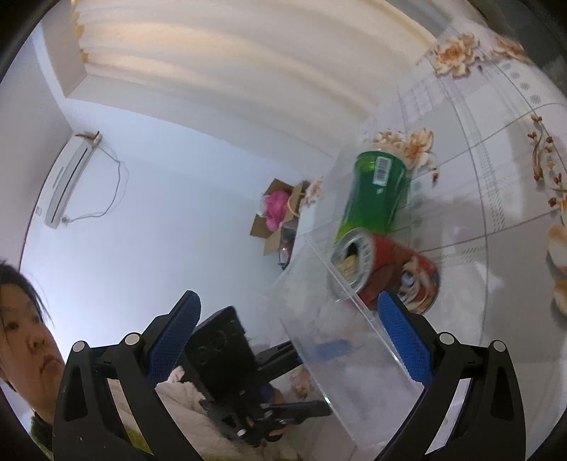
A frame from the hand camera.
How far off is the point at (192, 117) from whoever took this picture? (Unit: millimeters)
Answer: 1001 millimeters.
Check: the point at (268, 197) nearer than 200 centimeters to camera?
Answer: Yes.
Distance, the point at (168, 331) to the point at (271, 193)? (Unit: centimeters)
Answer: 129.5 centimeters.
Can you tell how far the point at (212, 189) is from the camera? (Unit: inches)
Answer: 55.0 inches.
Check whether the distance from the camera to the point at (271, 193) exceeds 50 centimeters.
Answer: Yes.
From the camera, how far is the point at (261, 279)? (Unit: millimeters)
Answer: 1445 millimeters.
